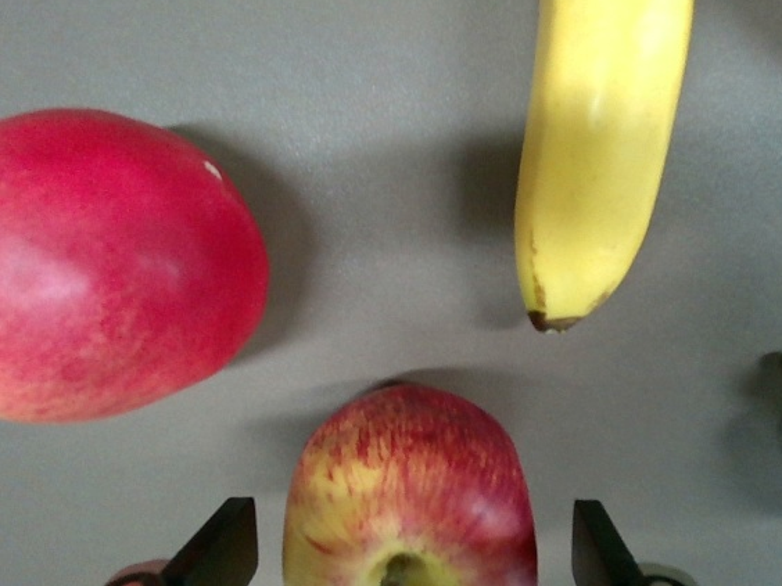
[request] The apple seen at <411, 521> relative to the end effector axis, up/down, as seen from the wrist camera? (in m) Roughly is fine.
[reply] up by 0.02
[request] Depth to the apple seen at <411, 521>, please. (in m) Roughly is fine.
[reply] 0.12
